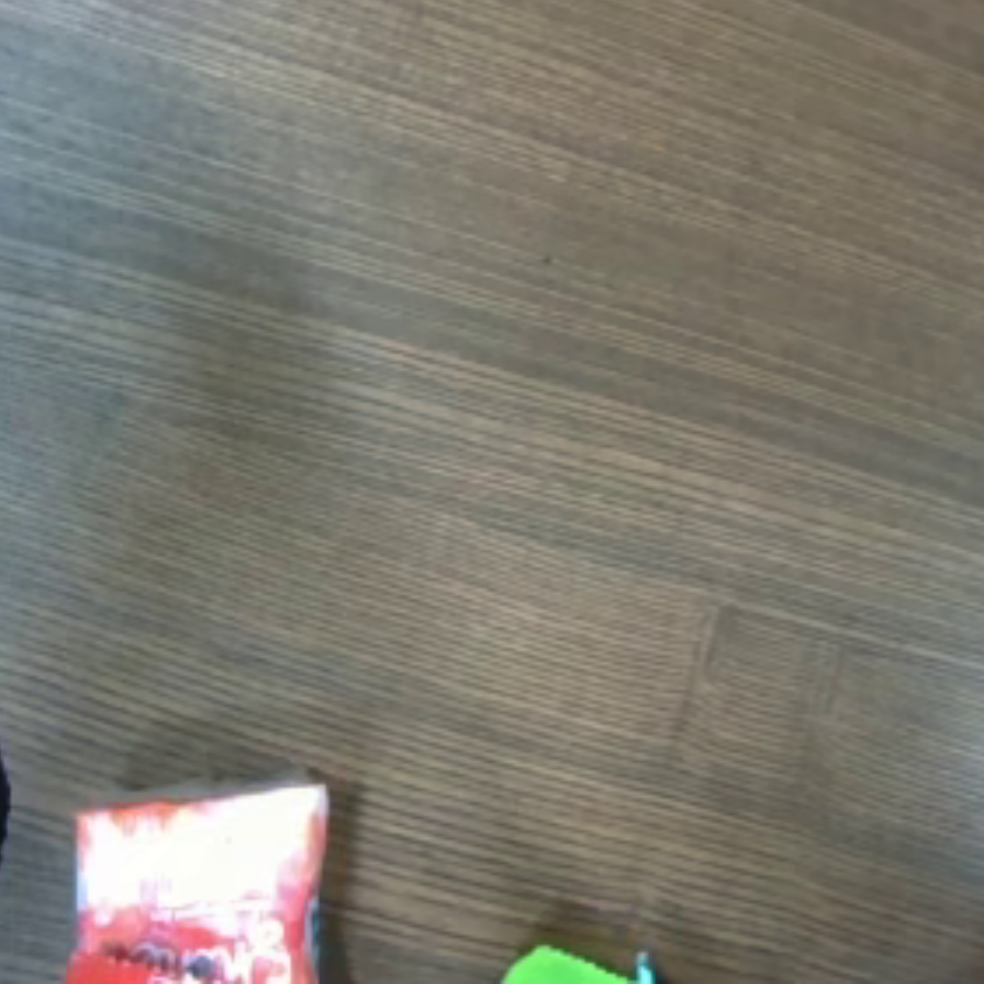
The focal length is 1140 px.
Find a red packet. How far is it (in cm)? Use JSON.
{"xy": [201, 863], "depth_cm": 23.6}
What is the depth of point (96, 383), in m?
0.28
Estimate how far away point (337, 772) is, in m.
0.28
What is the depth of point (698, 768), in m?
0.30
